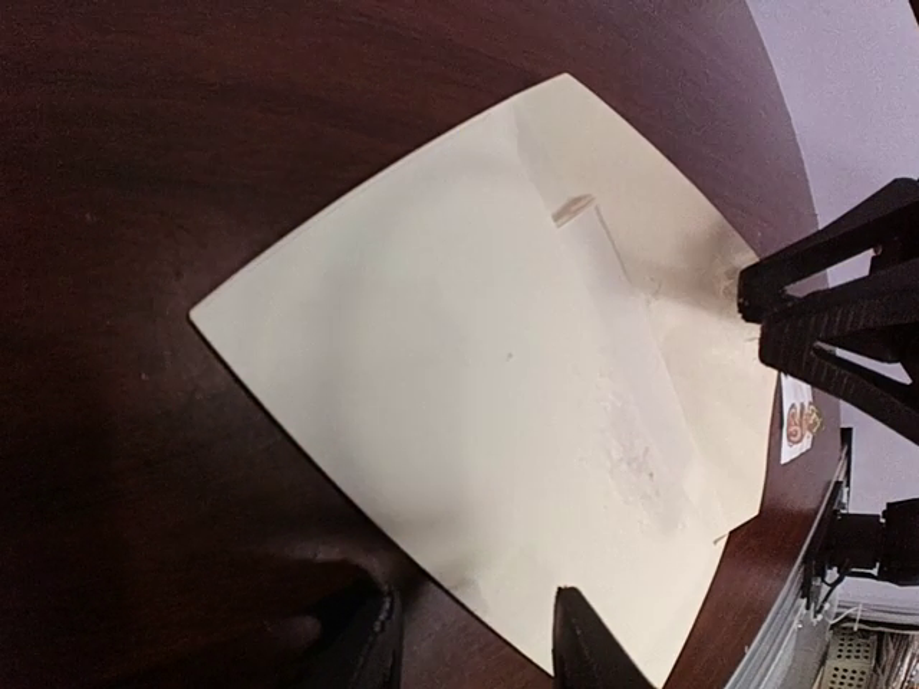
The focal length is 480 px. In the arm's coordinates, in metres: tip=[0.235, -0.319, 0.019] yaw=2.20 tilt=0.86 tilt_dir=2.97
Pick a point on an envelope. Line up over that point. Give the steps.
Envelope: pixel (506, 350)
Spot straight below the gripper: (439, 592)
Offset right in the picture ~ 0.019 m
Offset up in the picture ~ 0.058 m
Picture right, in the arm's axes = (cos(yaw), sin(yaw)) = (cos(2.20), sin(2.20)) = (-0.589, 0.808)
Picture up, in the arm's axes = (-sin(yaw), cos(yaw)) = (-0.808, -0.589)
Move = offset right * picture right + offset up * picture up = 0.019 * (-0.589, 0.808) + 0.058 * (-0.808, -0.589) = (-0.058, -0.019) m
New position = tip + move = (0.235, -0.319) + (-0.058, -0.019) = (0.177, -0.338) m
Length of the move = sqrt((-0.058)**2 + (-0.019)**2) = 0.061 m
Lined up to begin with (within 0.02 m)? 0.061 >= 0.02, so no
